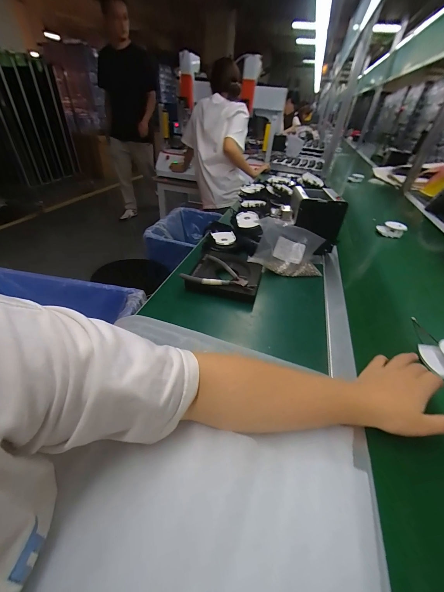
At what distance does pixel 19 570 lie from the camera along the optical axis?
0.549 ft

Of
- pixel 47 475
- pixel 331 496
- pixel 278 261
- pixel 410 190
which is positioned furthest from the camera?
pixel 410 190

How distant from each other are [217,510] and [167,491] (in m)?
0.054

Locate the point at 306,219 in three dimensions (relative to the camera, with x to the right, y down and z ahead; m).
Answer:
(0.220, -0.199, 0.625)

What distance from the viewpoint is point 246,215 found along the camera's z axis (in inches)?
27.30

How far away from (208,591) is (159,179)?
2.178 meters

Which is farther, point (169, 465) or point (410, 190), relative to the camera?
point (410, 190)

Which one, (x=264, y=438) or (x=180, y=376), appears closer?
(x=180, y=376)

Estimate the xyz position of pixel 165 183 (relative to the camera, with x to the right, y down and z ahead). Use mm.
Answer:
(-469, -933, 1983)

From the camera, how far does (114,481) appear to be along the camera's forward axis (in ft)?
0.806

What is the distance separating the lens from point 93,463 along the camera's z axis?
0.247 m

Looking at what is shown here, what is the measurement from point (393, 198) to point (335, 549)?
5.371 ft

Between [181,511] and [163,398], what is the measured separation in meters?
0.120

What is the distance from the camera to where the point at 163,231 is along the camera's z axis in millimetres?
1163

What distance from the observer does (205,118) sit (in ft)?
4.641

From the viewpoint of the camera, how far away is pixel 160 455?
0.266 meters

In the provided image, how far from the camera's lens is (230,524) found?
234mm

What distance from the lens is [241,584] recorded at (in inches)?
7.99

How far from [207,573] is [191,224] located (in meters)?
1.327

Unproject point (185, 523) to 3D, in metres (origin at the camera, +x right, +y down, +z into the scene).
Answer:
(-0.036, 0.223, 0.235)

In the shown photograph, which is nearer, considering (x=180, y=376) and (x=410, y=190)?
(x=180, y=376)

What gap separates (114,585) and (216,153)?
1.604 m

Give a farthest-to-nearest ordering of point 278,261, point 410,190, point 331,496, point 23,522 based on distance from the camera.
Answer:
point 410,190, point 278,261, point 331,496, point 23,522
